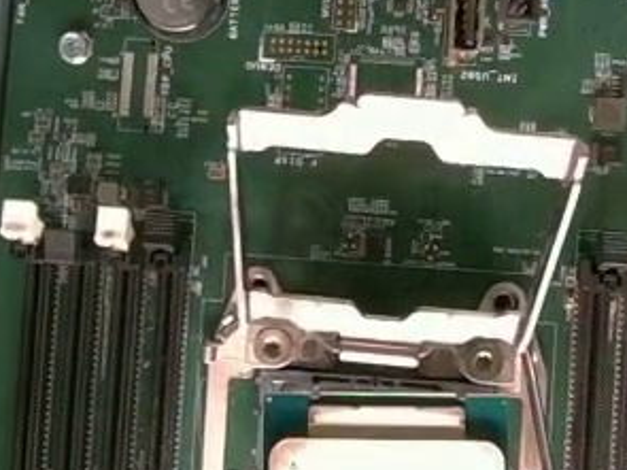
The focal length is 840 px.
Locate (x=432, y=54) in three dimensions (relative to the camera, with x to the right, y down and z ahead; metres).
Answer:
(0.027, -0.041, 0.189)

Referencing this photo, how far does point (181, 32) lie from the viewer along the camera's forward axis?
0.19 meters

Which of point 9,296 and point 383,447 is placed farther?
point 9,296

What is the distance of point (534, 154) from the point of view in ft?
0.46

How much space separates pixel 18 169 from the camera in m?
0.20

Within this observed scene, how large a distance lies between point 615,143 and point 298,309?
80mm

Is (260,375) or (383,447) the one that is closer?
(383,447)

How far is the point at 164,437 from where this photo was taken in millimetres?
195

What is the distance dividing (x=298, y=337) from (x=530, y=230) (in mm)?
57

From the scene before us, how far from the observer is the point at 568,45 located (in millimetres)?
187

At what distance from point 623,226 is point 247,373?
91 millimetres

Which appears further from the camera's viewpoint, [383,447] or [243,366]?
[243,366]

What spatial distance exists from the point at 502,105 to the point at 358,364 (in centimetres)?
6.6

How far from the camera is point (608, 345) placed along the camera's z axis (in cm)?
18.5

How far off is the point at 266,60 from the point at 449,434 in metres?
0.09

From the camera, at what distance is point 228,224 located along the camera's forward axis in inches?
7.48

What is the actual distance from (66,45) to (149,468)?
98 mm

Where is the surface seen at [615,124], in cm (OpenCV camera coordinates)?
(6.8, -2.5, 18.6)

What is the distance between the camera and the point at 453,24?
6.93 inches

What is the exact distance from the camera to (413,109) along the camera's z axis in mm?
136

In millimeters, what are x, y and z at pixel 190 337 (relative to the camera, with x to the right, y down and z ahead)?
(-28, 23, 194)
